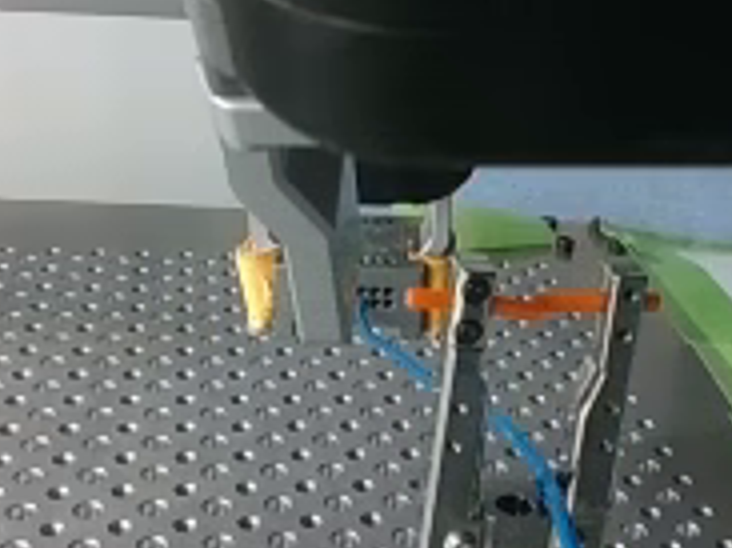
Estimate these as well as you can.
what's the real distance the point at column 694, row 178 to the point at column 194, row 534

435 mm

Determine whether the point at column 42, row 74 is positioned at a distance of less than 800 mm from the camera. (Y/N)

N

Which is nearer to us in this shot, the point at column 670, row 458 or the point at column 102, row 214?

the point at column 670, row 458

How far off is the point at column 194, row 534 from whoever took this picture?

395 mm

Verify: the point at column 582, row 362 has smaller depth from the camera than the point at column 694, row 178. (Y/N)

Y

